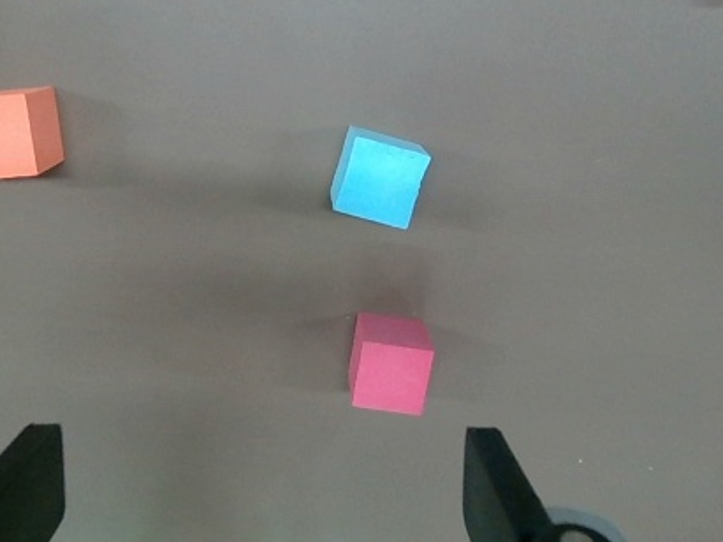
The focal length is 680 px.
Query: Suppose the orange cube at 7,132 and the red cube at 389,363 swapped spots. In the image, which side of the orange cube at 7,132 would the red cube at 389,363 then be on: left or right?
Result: left
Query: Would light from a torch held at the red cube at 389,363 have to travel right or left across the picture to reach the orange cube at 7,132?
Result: left
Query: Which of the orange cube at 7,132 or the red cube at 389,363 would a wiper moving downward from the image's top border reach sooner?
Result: the orange cube
